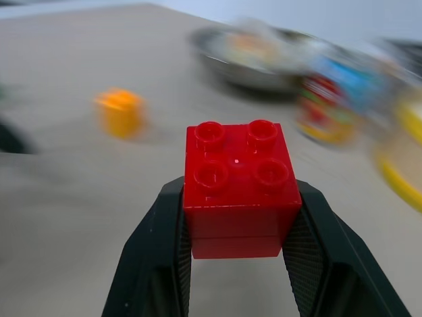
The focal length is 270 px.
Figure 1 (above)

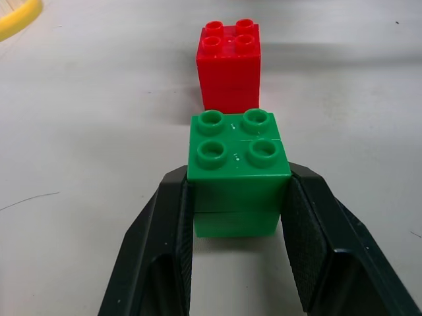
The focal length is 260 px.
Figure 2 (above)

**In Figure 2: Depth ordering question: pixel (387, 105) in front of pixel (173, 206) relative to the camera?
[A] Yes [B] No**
B

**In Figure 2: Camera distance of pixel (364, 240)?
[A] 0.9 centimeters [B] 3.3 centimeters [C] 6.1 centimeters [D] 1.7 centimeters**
C

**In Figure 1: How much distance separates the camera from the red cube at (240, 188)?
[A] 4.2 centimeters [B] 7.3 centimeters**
B

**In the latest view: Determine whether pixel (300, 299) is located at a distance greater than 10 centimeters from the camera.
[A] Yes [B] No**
B

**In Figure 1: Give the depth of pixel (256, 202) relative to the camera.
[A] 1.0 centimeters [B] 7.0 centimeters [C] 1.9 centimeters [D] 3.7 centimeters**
B

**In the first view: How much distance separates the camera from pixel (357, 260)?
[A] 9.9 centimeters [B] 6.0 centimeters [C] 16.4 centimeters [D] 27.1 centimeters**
B

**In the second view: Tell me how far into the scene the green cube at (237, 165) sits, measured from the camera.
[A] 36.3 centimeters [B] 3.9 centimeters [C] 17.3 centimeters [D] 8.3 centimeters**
D

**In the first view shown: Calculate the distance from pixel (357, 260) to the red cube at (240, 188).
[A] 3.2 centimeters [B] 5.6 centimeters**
A

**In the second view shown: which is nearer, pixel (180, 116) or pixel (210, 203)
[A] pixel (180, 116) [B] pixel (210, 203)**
B

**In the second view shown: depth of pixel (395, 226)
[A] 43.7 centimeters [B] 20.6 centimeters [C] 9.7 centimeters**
C

